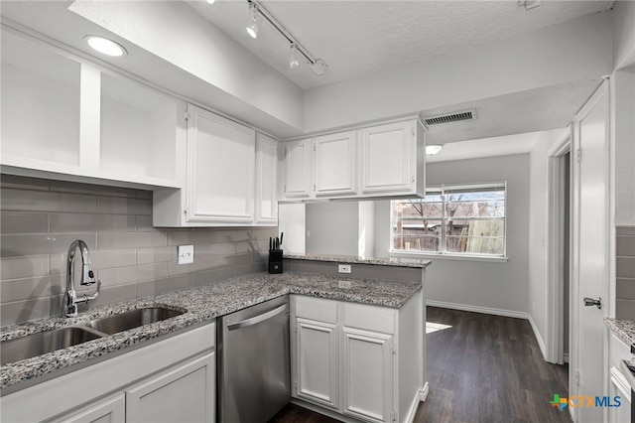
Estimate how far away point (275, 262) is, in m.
2.787
